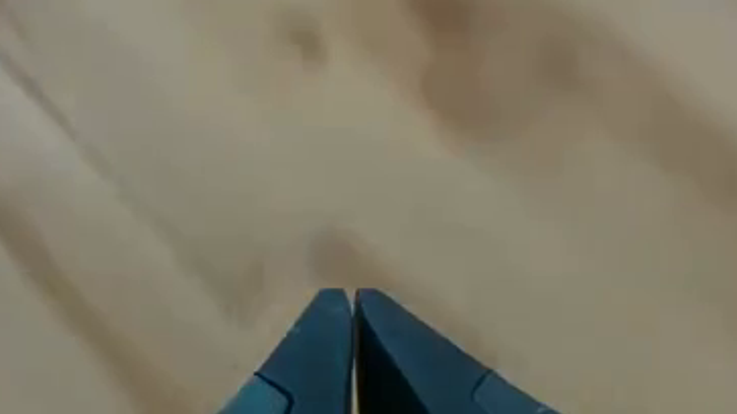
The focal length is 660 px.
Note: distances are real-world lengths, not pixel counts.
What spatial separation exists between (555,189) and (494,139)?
2.5 centimetres

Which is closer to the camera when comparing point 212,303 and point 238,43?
point 212,303

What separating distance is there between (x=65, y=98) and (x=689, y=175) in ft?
0.702

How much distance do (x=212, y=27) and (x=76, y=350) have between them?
0.124m

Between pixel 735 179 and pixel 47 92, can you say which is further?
pixel 47 92

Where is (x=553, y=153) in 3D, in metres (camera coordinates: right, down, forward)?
(0.057, -0.017, 0.214)

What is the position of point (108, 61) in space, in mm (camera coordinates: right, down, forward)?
(-98, -55, 240)

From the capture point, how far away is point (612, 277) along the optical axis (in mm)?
203

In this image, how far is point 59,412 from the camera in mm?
210

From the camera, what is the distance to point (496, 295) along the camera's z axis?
20.5 cm

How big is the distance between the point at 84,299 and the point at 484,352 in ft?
0.439

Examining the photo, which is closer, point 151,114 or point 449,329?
point 449,329

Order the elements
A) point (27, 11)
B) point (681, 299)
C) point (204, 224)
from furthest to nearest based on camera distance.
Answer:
point (27, 11) > point (204, 224) > point (681, 299)

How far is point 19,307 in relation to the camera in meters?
0.221

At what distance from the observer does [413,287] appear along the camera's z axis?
208mm

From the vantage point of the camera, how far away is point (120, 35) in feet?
0.795

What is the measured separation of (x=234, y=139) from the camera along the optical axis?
8.94 inches

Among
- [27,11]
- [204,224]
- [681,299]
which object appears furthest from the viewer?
[27,11]

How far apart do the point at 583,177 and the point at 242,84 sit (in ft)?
0.386

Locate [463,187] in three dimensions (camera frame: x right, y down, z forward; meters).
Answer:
(0.029, -0.006, 0.214)

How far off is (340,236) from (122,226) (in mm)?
77

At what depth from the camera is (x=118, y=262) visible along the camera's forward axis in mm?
221

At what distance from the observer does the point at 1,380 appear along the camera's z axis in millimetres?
215
